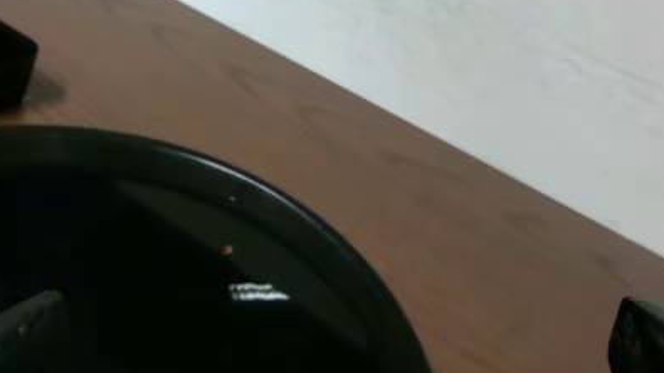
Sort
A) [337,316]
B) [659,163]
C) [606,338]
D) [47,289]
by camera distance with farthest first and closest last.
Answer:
[659,163] > [606,338] > [337,316] > [47,289]

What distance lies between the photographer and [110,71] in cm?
49.4

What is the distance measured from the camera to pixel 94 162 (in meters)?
0.36

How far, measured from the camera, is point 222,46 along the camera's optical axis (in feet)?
2.04

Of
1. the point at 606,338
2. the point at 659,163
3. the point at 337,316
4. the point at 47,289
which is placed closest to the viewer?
the point at 47,289

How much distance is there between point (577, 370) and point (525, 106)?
0.29m

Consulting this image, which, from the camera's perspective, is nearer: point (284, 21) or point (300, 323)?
point (300, 323)

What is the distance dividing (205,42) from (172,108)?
0.16m

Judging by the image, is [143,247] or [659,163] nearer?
[143,247]

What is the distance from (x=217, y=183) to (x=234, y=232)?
0.125 feet

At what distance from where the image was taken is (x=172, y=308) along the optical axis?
0.31 metres

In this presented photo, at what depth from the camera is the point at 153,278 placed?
1.052 ft

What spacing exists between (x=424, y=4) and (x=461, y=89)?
102 mm

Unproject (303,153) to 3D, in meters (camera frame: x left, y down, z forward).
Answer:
(0.026, -0.030, 0.494)

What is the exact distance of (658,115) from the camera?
53.5 centimetres

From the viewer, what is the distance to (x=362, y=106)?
0.62 meters

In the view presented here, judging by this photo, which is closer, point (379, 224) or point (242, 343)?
point (242, 343)

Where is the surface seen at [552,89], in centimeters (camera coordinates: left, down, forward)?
(-23.0, -10.1, 56.1)

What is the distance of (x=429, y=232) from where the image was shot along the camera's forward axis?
1.519 ft

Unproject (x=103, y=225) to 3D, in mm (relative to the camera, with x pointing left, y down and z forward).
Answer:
(140, 24, 337)

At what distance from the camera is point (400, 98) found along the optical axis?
2.039 ft

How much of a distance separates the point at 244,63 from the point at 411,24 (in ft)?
0.62

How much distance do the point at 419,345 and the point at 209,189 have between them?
0.17 metres
